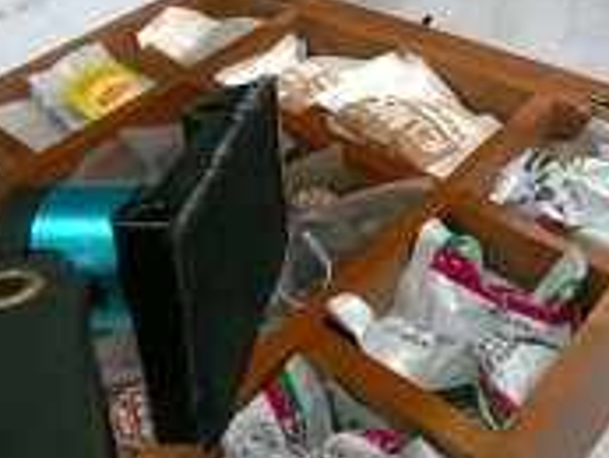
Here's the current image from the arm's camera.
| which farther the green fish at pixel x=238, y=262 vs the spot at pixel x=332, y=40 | not in this picture |
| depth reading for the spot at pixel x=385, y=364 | 19.2 centimeters |
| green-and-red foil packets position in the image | x=466, y=297 |
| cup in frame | no |
